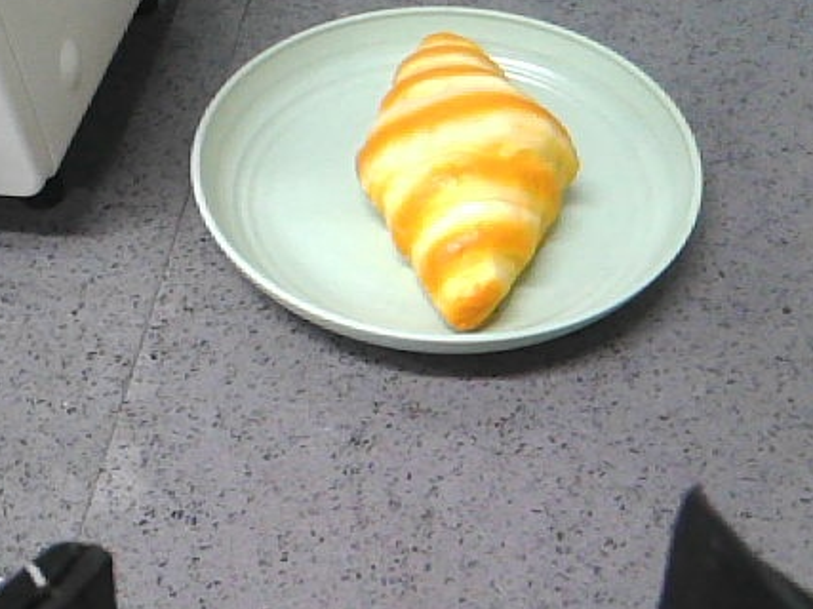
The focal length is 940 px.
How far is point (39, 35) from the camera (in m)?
0.332
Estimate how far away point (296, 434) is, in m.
0.317
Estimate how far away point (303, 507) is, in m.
0.300
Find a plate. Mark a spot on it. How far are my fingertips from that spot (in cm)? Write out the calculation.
Where the fingertips would meet: at (389, 604), depth ≈ 11.7 cm
Plate: at (284, 206), depth ≈ 38.0 cm
Forward = object depth − fingertip depth = 38.0 − 11.7 = 26.3 cm
Right of the fingertips ≈ -3.6 cm
Down from the fingertips ≈ -8.9 cm
Total distance = √(forward² + right² + down²) = √(26.3² + (-3.6)² + (-8.9)²) = 28.0 cm
